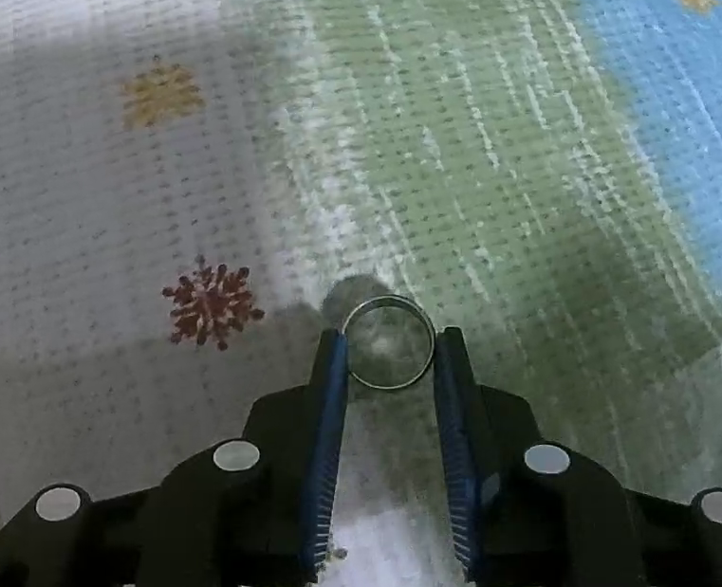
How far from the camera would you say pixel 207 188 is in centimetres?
14.1

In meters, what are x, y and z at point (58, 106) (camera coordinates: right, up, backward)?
(-0.085, 0.049, -0.140)

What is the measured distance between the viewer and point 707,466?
0.445 ft

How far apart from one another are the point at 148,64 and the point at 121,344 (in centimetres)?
7.7

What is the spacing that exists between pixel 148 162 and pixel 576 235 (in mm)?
114

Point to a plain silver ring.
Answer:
[388, 343]

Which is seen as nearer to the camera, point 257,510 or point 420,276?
point 257,510

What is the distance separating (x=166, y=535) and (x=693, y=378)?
0.14 m

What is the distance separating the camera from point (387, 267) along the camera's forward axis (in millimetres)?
141

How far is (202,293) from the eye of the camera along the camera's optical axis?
0.441ft

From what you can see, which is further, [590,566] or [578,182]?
[578,182]

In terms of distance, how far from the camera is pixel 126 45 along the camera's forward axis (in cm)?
14.7

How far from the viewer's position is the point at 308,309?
5.38 inches

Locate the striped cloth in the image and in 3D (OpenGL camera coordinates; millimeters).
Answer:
(473,9), at (35, 87, -162)

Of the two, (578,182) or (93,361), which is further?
(578,182)

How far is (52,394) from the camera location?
0.12 meters

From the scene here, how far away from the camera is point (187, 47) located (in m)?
0.15

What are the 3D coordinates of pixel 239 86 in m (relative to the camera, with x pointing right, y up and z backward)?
(-0.033, 0.055, -0.148)

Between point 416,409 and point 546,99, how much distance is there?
0.313ft
